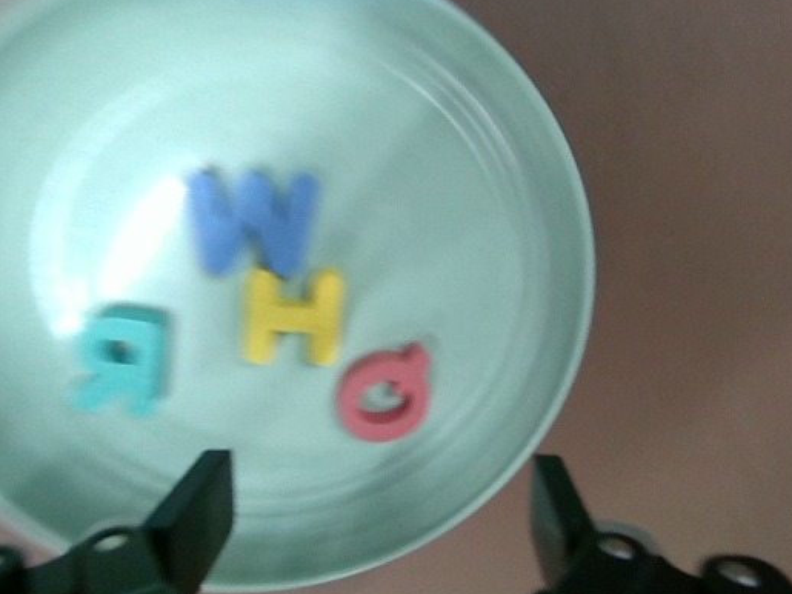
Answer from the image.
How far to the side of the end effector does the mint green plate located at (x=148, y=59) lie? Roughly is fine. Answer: 66 mm left, approximately.
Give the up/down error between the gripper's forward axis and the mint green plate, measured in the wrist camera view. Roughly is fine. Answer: Looks like 119 mm up.
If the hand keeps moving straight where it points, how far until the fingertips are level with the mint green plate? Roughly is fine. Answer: Close to 11 mm.
